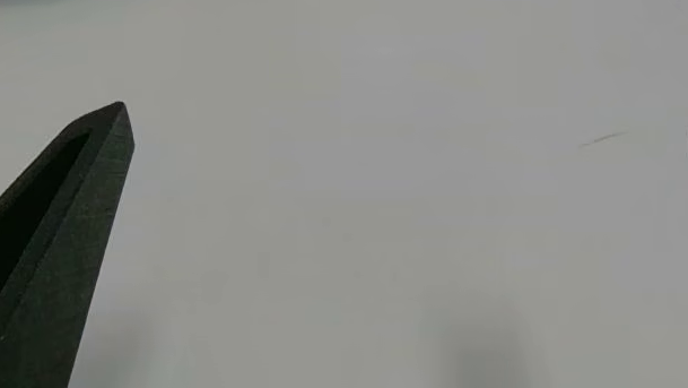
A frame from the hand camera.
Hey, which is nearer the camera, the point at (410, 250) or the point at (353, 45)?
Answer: The point at (410, 250)
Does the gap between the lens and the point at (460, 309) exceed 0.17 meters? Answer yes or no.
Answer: Yes
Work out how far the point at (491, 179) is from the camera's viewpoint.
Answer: 0.255 meters
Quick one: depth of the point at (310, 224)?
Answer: 0.241 meters
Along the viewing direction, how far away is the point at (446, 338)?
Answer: 0.211 meters
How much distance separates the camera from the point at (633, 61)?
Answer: 0.304 meters
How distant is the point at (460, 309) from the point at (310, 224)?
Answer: 0.056 meters
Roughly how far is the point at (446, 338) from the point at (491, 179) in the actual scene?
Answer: 0.068 meters
